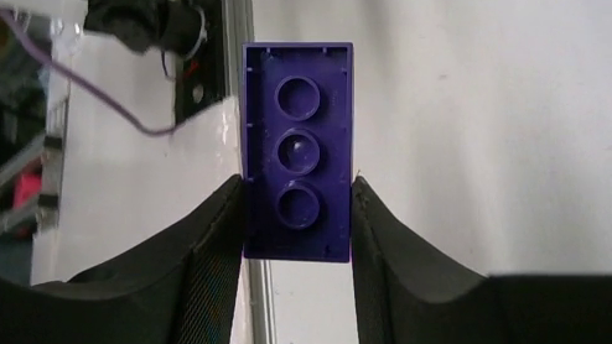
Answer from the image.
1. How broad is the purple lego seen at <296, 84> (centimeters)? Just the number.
3.1
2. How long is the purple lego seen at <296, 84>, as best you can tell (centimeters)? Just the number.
6.3
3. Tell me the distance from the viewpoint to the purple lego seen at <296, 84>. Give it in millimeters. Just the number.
142
